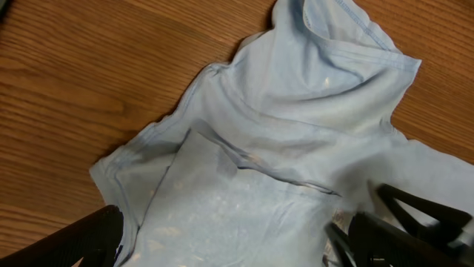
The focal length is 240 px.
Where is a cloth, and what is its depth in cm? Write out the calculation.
Location: (275, 148)
Edge pixels: (104, 200), (400, 98)
Size in the image = √((400 − 104)² + (200 − 98)²) = 313 px
Actual size ≈ 34.5 cm
Distance from the camera = focal length × actual size ÷ size in the image = 240 × 34.5 ÷ 313 = 26.5 cm
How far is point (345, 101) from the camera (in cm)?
27.0
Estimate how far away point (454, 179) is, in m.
0.32
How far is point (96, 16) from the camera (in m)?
0.21
